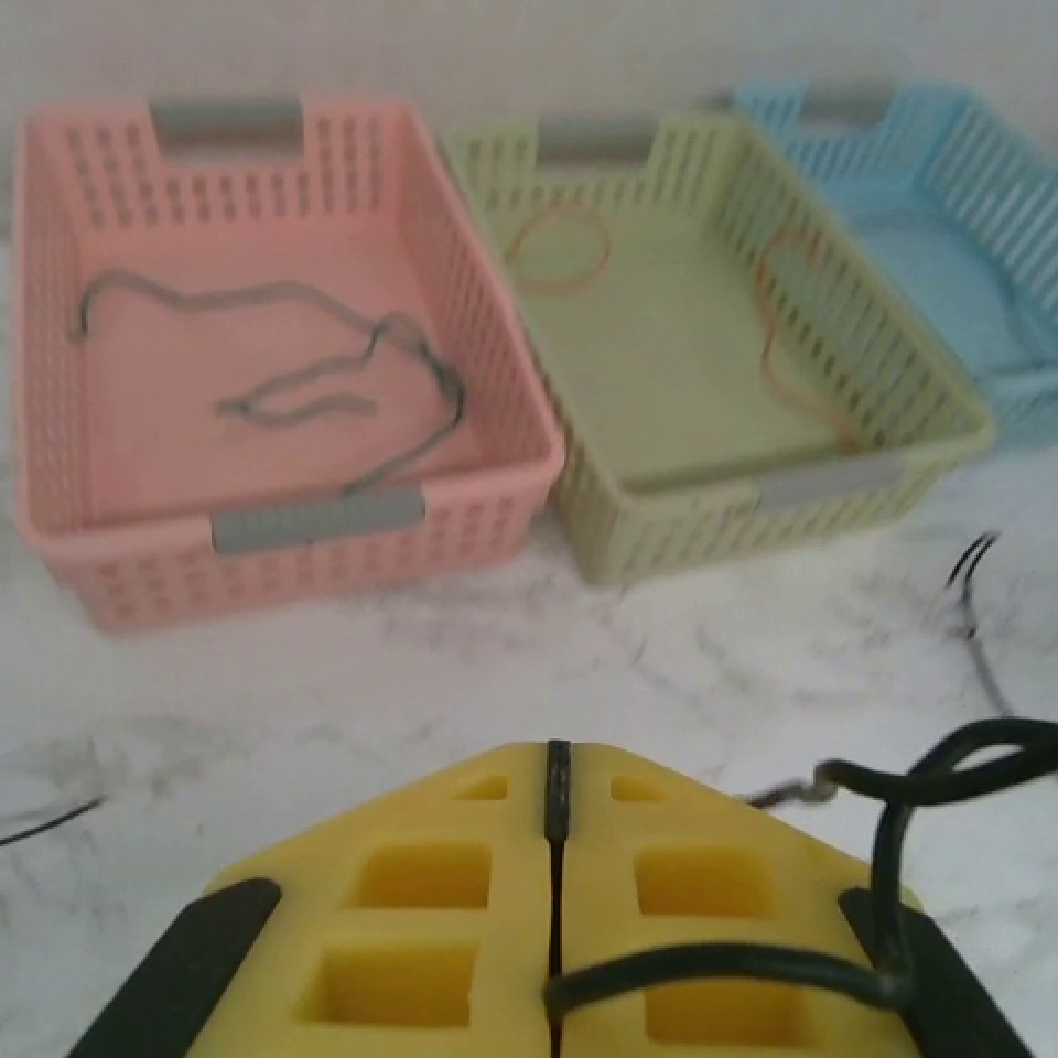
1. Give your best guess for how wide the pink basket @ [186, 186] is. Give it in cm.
21.3 cm
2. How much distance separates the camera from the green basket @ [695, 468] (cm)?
48.0 cm
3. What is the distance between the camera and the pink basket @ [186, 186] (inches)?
19.4 in
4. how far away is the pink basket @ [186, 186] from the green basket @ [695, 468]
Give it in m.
0.335 m
